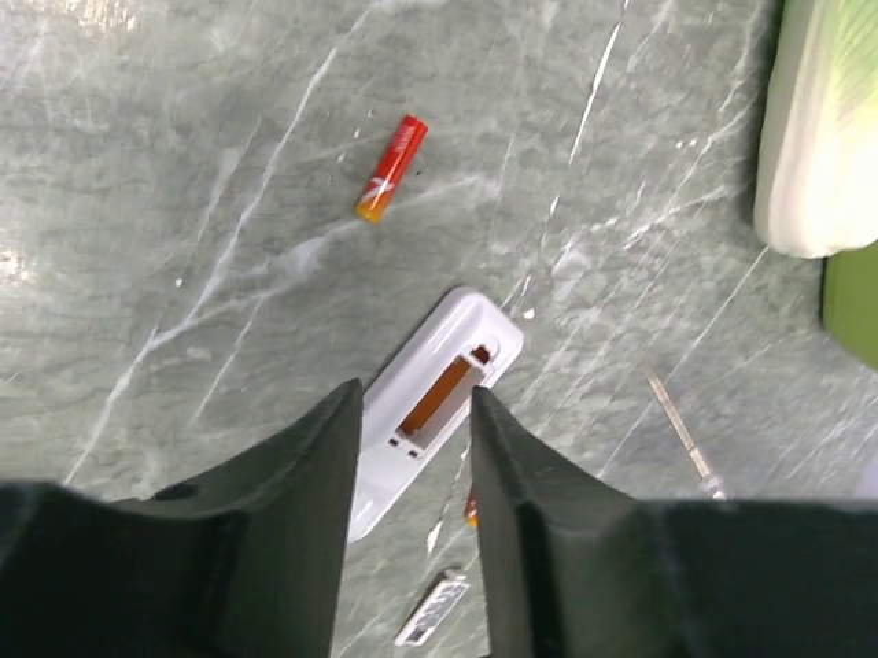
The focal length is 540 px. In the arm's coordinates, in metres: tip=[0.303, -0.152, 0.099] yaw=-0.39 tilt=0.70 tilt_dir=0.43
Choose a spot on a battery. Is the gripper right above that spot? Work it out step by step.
Battery: pixel (386, 178)
Where the gripper would land: (316, 303)
Offset right in the picture: about 0.029 m
Offset up in the picture: about 0.049 m
Picture right, in the arm's axes = (cos(yaw), sin(yaw)) = (cos(-0.39), sin(-0.39)) = (0.925, -0.380)
Picture up, in the arm's axes = (-sin(yaw), cos(yaw)) = (0.380, 0.925)
Move = offset right * picture right + offset up * picture up = 0.029 * (0.925, -0.380) + 0.049 * (0.380, 0.925) = (0.045, 0.034) m
Goal = tip + move = (0.303, -0.152) + (0.045, 0.034) = (0.348, -0.118) m
Length of the move = sqrt(0.045^2 + 0.034^2) = 0.056 m
Lined up (within 0.02 m)? 0.056 >= 0.02, so no
